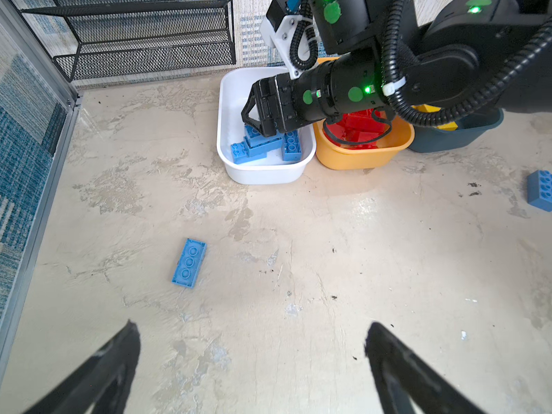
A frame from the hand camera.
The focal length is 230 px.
In the horizontal range covered by the studs-up brick at pixel [292, 153] and the blue brick at pixel [190, 259], is the blue brick at pixel [190, 259] at the left or right end?
Left.
Suppose the picture is mirrored left-to-right. Is the blue brick at pixel [190, 259] then to the left or right of the studs-up brick at pixel [292, 153]?
Right.
